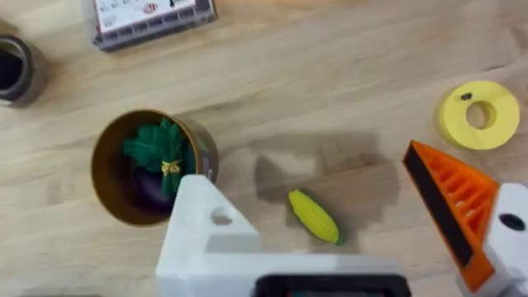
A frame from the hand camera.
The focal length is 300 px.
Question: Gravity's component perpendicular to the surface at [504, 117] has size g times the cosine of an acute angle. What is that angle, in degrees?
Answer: 7 degrees

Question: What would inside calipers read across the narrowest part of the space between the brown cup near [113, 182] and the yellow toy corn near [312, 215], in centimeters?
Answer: 10 cm

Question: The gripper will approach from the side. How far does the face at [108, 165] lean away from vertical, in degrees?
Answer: 14 degrees

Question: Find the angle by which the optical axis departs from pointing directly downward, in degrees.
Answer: 11 degrees

